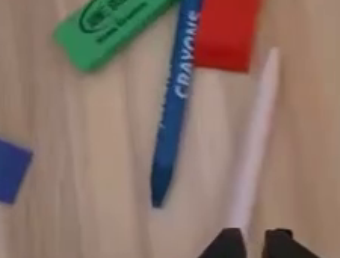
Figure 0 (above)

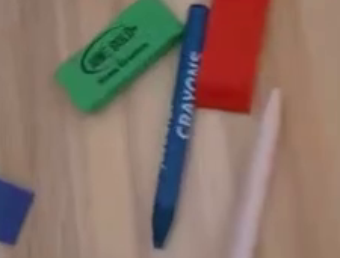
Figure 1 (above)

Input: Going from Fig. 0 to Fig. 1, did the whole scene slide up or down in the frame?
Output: down
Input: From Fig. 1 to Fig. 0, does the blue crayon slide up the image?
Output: yes
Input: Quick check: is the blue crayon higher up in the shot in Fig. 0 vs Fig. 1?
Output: yes
